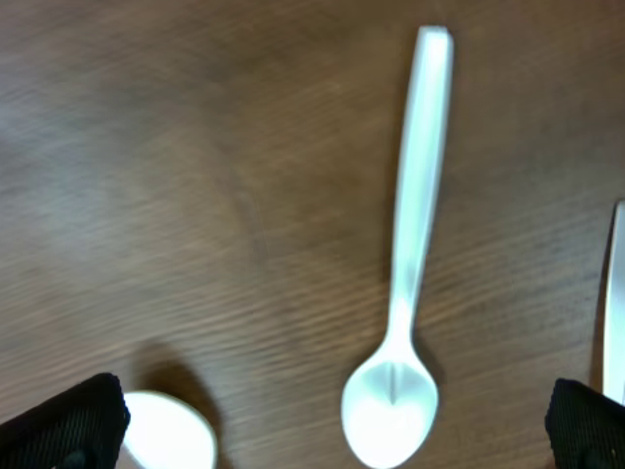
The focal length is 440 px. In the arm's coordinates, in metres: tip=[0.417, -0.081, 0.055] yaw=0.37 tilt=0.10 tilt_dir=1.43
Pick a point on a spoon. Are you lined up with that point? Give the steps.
Spoon: pixel (391, 391)
Going straight down, the gripper lands at: (327, 276)
Offset right in the image ≈ 0.025 m
Offset up in the image ≈ -0.049 m
Image right, in the arm's axes = (cos(yaw), sin(yaw)) = (cos(0.37), sin(0.37)) = (0.932, 0.362)
Image up, in the arm's axes = (-sin(yaw), cos(yaw)) = (-0.362, 0.932)
Move = offset right · image right + offset up · image up = 0.025 · (0.932, 0.362) + (-0.049) · (-0.362, 0.932) = (0.041, -0.037) m
New position = tip + move = (0.417, -0.081) + (0.041, -0.037) = (0.458, -0.118) m
Length of the move = √(0.041² + (-0.037)²) = 0.055 m
Lined up (within 0.02 m)? 0.055 ≥ 0.02, so no
